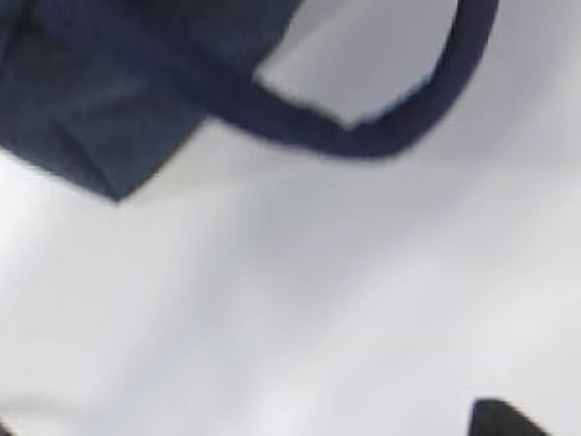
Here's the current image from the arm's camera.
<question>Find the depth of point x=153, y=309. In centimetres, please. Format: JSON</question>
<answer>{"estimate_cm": 38.7}</answer>
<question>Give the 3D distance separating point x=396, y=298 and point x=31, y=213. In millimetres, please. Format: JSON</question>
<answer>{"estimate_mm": 157}</answer>
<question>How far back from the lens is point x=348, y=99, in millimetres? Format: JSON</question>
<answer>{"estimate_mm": 377}</answer>
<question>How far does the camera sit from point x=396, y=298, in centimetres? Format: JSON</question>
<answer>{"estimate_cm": 37.2}</answer>
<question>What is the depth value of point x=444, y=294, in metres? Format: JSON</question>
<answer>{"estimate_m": 0.369}</answer>
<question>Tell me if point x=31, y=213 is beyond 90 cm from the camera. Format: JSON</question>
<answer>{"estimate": false}</answer>
